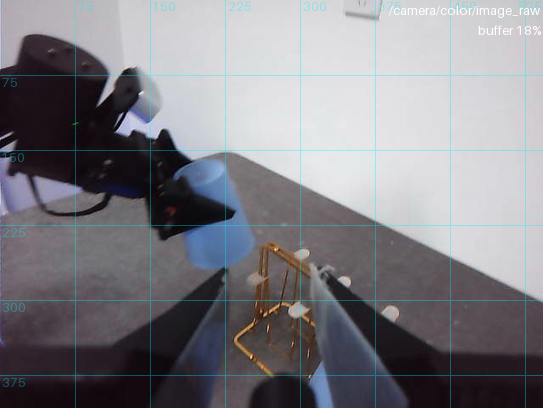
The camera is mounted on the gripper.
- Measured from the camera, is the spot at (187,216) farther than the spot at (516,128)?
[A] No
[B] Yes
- A
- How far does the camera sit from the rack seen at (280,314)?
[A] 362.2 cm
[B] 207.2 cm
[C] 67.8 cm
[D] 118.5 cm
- C
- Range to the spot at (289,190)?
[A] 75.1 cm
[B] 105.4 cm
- B
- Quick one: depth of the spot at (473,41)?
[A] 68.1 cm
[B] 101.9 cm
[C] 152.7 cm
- A
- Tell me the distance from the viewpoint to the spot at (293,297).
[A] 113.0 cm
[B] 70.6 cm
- B
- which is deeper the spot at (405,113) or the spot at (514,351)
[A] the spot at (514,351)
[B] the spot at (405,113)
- B
